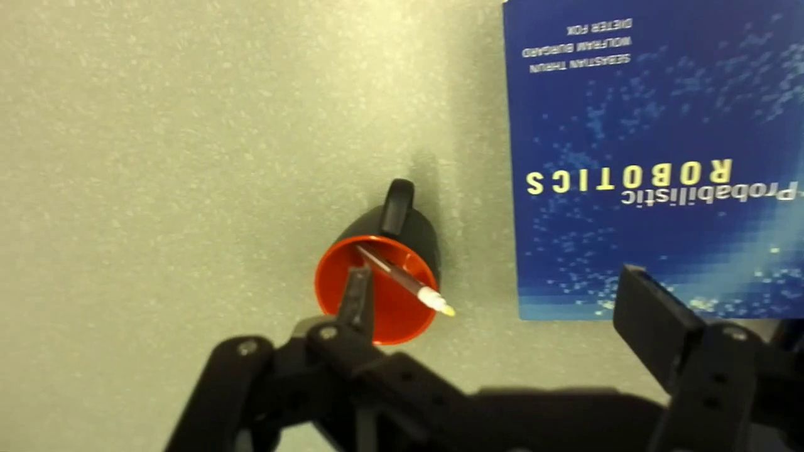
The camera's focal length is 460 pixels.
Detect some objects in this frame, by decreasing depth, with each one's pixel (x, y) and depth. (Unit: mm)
black and orange mug: [400, 233]; 309 mm
pen: [429, 297]; 299 mm
blue book: [665, 137]; 295 mm

